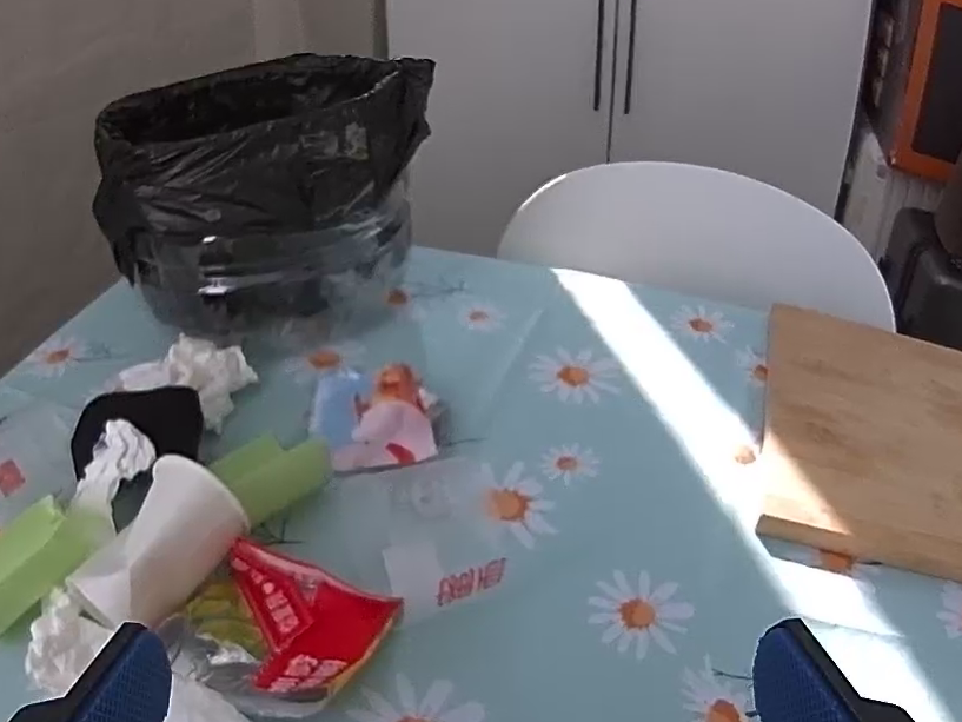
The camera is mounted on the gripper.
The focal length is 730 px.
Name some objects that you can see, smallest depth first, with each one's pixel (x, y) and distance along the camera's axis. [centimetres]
red snack bag: [318, 629]; 33.9 cm
white paper cup: [187, 522]; 33.9 cm
crumpled white tissue: [123, 452]; 38.7 cm
black trash bag: [234, 198]; 42.2 cm
crumpled white tissue: [216, 372]; 48.3 cm
clear plastic bin: [338, 276]; 49.5 cm
white chair: [698, 231]; 63.5 cm

